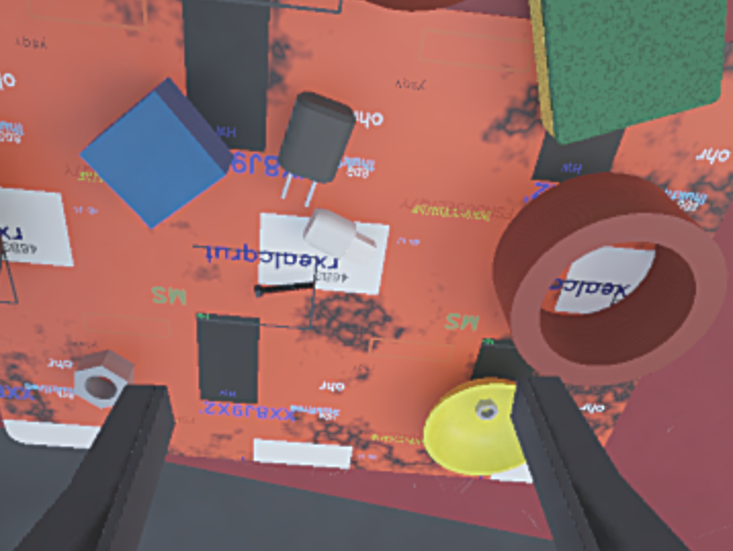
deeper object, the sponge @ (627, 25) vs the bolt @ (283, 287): the bolt
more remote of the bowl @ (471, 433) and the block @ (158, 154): the bowl
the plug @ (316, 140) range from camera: 11.3in
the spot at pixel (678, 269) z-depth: 12.7in
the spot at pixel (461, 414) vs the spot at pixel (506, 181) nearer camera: the spot at pixel (506, 181)
